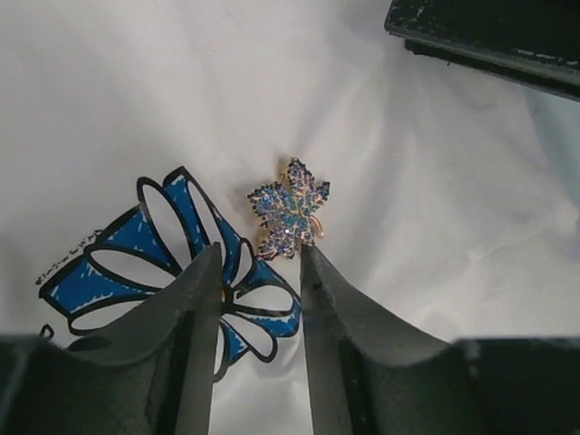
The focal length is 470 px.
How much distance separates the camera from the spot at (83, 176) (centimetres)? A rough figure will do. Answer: 14 cm
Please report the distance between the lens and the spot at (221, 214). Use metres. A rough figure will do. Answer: 0.17 m
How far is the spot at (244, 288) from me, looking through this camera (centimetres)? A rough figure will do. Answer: 17 cm
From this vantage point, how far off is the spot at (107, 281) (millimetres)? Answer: 149 mm
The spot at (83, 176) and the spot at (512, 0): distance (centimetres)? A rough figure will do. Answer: 15 cm
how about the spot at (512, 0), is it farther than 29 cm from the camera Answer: no
